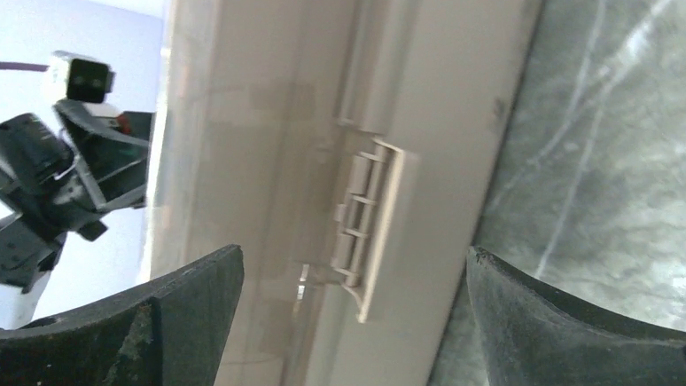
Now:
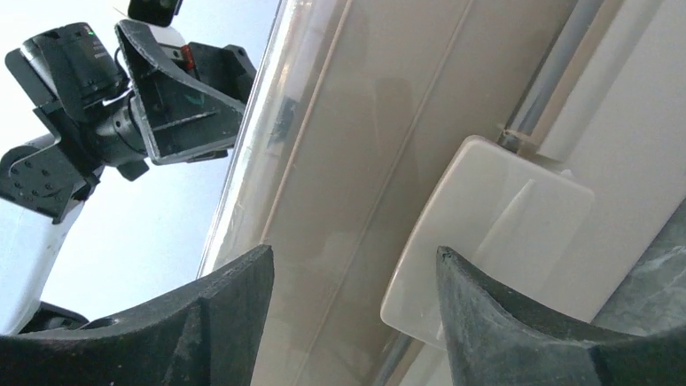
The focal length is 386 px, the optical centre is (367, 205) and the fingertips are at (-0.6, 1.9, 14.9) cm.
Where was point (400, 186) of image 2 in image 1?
[283, 184]
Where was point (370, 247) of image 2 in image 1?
[274, 249]
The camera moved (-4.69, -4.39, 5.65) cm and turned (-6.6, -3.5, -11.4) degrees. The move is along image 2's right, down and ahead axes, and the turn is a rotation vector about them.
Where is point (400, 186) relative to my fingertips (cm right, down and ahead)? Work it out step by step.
Same point in image 1: (283, 184)
Lens distortion: small
With the camera's turn undone = (283, 184) rotated by (6.6, 3.5, 11.4) degrees = (316, 126)
Shift in x = 316 - 400 = -84 px
Pixels from centre = 316 - 367 = -51 px
Depth = (focal length · move right - pixels from centre · move ahead) / shift = (386 · (-4.69) - (-51) · 5.65) / (-84) = (-1810.34 - (-288.15)) / (-84) = -1522.19 / (-84) = 18.1 cm
Right of the camera = (x - centre x) · depth / focal length = (400 - 367) · 18.1 / 386 = 1.5 cm
Down from the camera = (y - centre y) · depth / focal length = (186 - 205) · 18.1 / 386 = -0.9 cm
From the fingertips = (right, down, depth) - fingertips = (1.5, -0.9, 18.1) - (-0.6, 1.9, 14.9) = (2.1, -2.8, 3.2) cm
If I closed now, would that point be between the fingertips? no
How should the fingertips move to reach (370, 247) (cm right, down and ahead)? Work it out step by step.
Same point in image 1: (274, 249)
Lens distortion: small
With the camera's turn undone = (274, 249) rotated by (6.6, 3.5, 11.4) degrees = (296, 188)
Shift in x = 296 - 370 = -74 px
Pixels from centre = 296 - 367 = -71 px
Depth = (focal length · move right - pixels from centre · move ahead) / shift = (386 · (-4.69) - (-71) · 5.65) / (-74) = (-1810.34 - (-401.15)) / (-74) = -1409.19 / (-74) = 19.0 cm
Right of the camera = (x - centre x) · depth / focal length = (370 - 367) · 19.0 / 386 = 0.1 cm
Down from the camera = (y - centre y) · depth / focal length = (247 - 205) · 19.0 / 386 = 2.1 cm
From the fingertips = (right, down, depth) - fingertips = (0.1, 2.1, 19.0) - (-0.6, 1.9, 14.9) = (0.7, 0.2, 4.1) cm
If I closed now, would that point be between the fingertips? no
